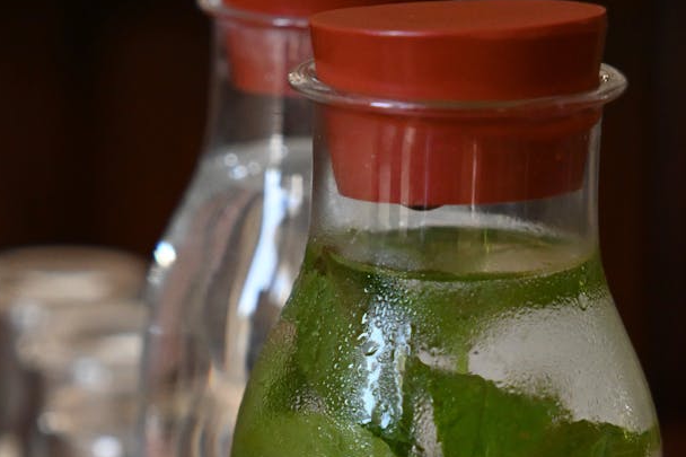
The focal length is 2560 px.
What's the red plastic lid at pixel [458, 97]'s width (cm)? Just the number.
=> 5.8
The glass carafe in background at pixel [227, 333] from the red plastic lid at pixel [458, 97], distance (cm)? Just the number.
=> 20.9
